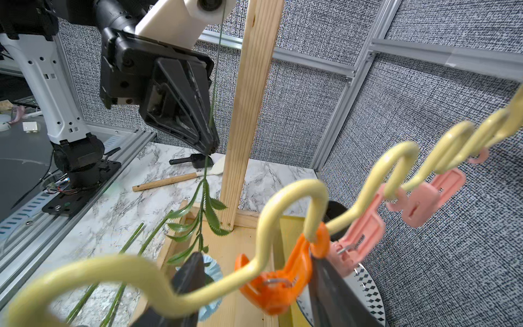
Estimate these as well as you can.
**Does hugging the right side of the frame give more or less clearance from the smooth green stem at (75, 311) than hugging the left side?**
more

**A hand sweeping in sideways from the left side of the frame would come level with which one first, the orange clip at (273, 291) or the smooth green stem at (75, 311)?**
the smooth green stem

**If a background remover erased everything farther away than the nearer of the smooth green stem at (75, 311) and the orange clip at (273, 291), would the smooth green stem at (75, 311) be erased?**
yes

